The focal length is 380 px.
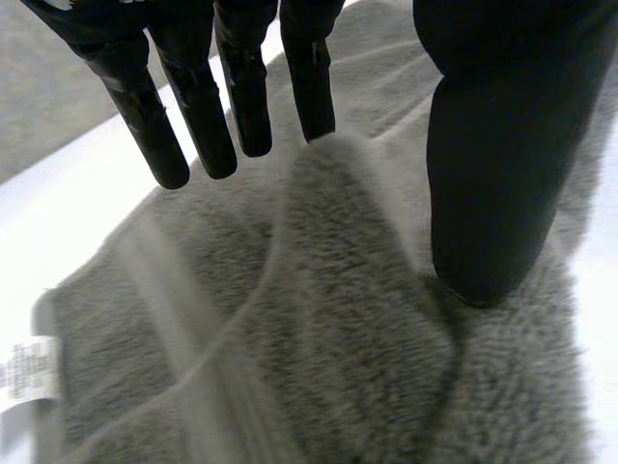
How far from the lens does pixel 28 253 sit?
0.379 meters

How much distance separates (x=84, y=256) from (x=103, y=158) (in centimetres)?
17.7

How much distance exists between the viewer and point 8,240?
1.327 feet

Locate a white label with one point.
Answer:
(24,371)

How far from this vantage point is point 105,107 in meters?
0.553

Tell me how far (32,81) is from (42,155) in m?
0.095

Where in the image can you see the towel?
(348, 330)

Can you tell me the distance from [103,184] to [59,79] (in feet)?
0.638

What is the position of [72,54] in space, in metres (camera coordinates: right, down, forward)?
(-0.320, -0.244, 0.507)

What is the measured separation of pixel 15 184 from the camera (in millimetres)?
496

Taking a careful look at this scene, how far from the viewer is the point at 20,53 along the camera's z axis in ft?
1.556

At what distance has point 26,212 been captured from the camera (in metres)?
0.436

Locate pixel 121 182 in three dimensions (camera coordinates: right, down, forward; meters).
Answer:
(-0.215, -0.060, 0.429)

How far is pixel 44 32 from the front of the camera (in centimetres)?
48.2

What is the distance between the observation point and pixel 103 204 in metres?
0.408

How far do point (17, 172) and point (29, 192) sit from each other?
7.4cm
